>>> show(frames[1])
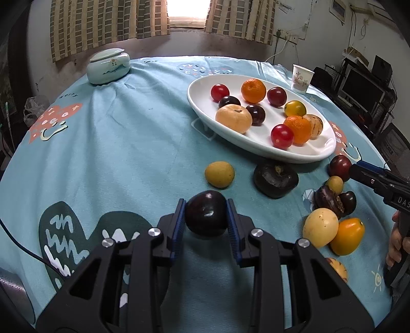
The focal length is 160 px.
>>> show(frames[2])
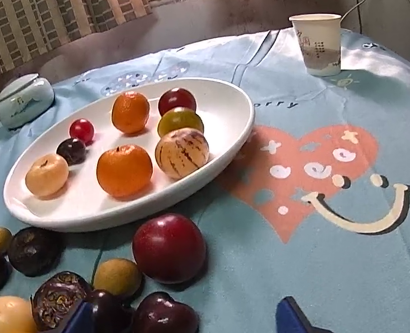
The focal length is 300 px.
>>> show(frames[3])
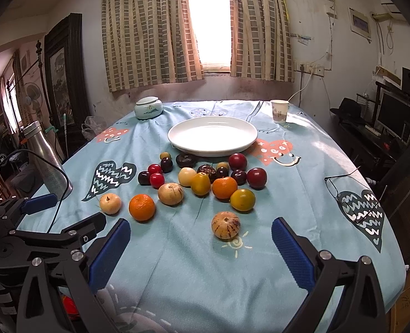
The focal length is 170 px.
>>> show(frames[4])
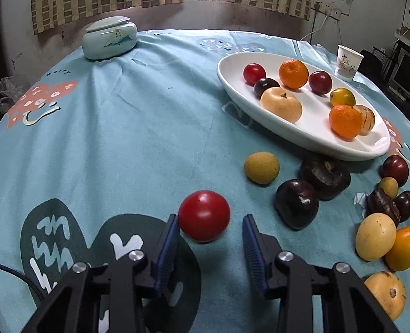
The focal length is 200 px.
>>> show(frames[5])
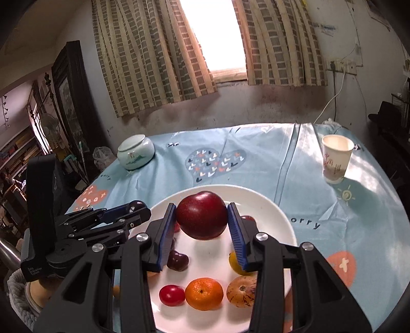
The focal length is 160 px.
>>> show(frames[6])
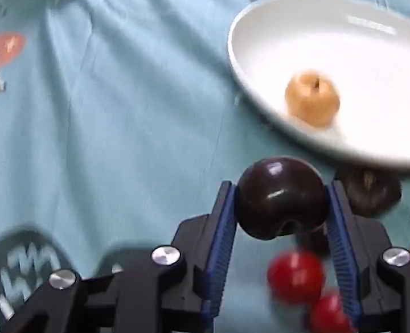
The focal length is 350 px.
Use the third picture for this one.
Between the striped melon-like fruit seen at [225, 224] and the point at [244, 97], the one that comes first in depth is the striped melon-like fruit seen at [225, 224].
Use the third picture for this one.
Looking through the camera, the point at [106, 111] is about 148.7cm away.
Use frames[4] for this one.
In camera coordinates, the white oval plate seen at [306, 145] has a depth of 15.5cm.
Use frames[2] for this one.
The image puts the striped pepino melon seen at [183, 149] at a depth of 21.2cm.
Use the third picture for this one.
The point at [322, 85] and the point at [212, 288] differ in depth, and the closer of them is the point at [212, 288].
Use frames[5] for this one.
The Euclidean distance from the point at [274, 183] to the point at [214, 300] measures 24.2cm.
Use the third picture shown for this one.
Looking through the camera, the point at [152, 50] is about 103.3cm away.
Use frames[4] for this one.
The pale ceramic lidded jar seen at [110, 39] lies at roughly 31.3cm from the camera.
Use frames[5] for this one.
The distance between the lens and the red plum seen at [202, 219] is 10.5cm.
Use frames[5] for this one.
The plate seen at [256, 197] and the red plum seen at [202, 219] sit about 16.7cm from each other.
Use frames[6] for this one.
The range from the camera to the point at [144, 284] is 7.3cm.
